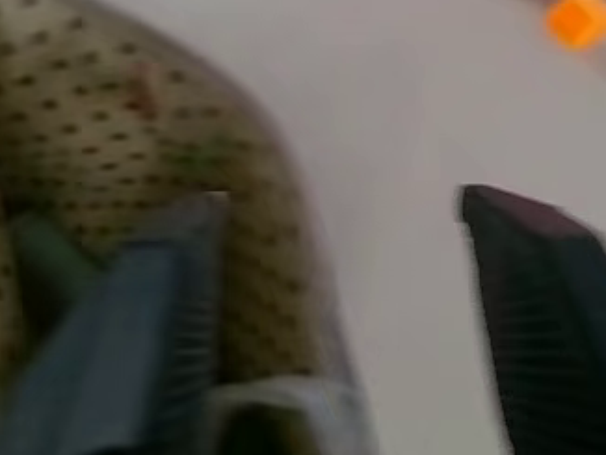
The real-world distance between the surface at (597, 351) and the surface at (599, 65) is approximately 526 mm.
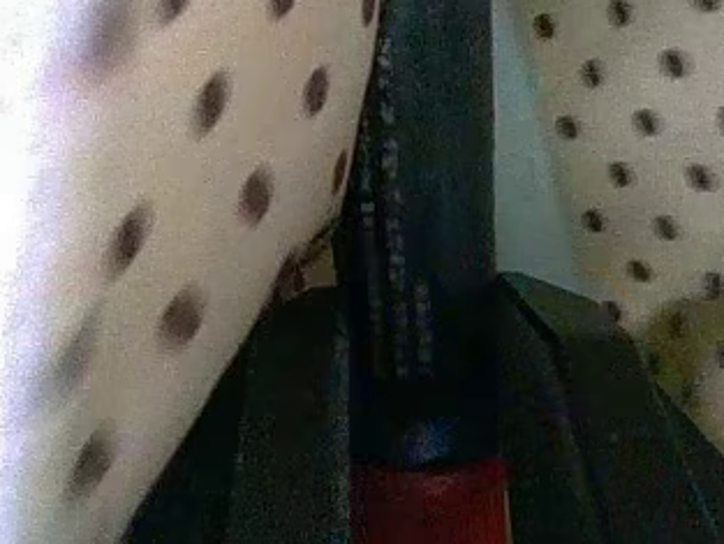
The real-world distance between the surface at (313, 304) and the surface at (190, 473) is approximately 24 mm.
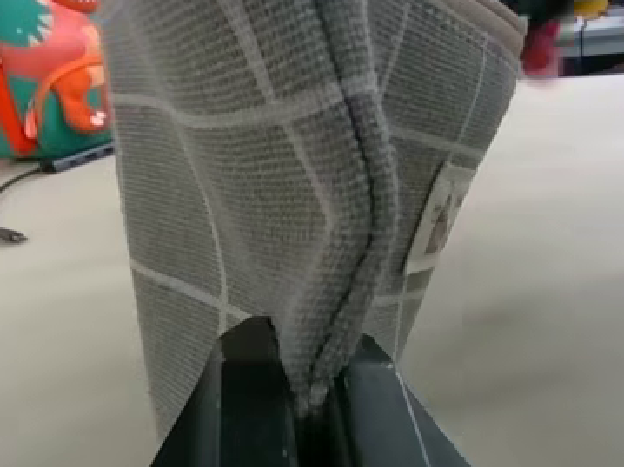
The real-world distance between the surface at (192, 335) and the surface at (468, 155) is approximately 68 mm.
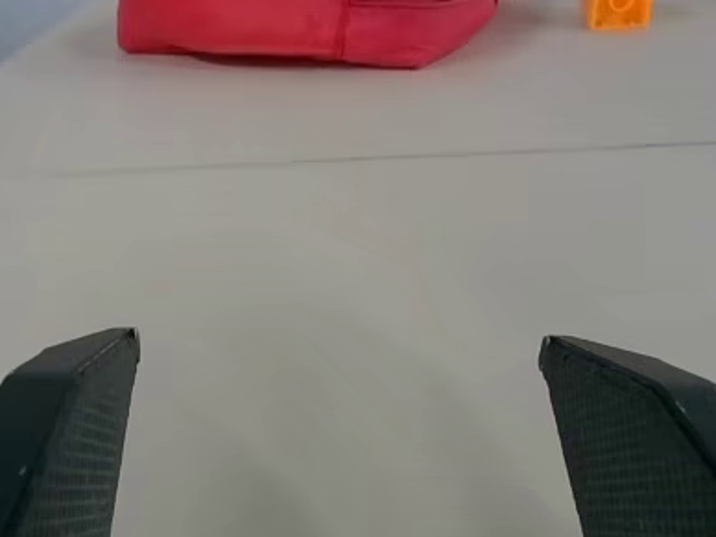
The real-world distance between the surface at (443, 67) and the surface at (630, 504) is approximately 365 mm.
